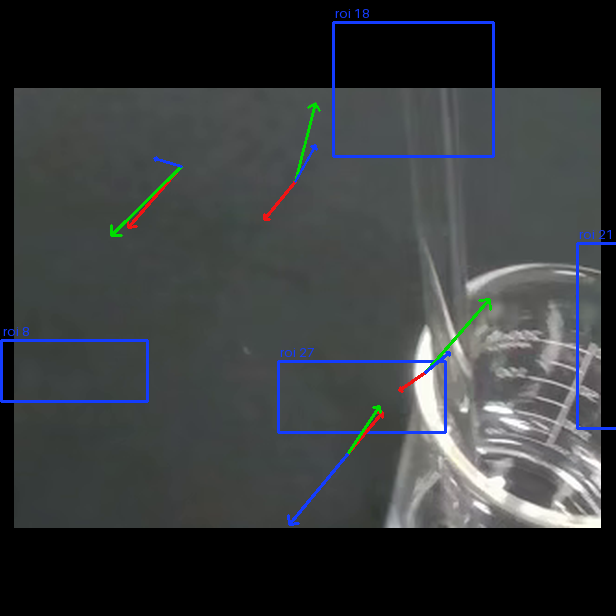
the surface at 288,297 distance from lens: 37.8 cm
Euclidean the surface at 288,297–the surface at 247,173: 5.8 cm
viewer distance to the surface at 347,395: 35.7 cm
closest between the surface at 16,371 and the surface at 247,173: the surface at 16,371
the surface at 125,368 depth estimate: 35.7 cm
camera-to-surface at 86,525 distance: 32.5 cm
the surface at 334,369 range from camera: 36.2 cm
